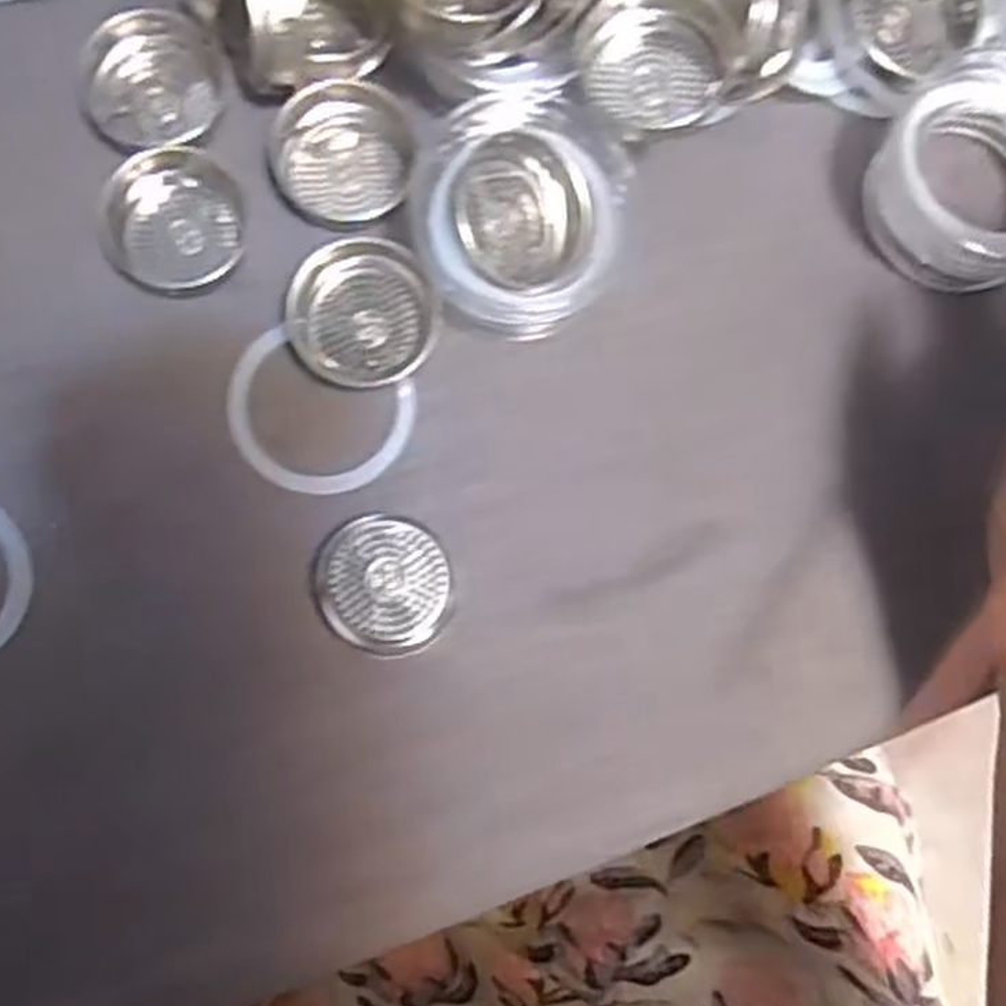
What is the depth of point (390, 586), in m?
0.320
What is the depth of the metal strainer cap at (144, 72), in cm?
34.1
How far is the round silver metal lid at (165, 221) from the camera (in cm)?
33.5
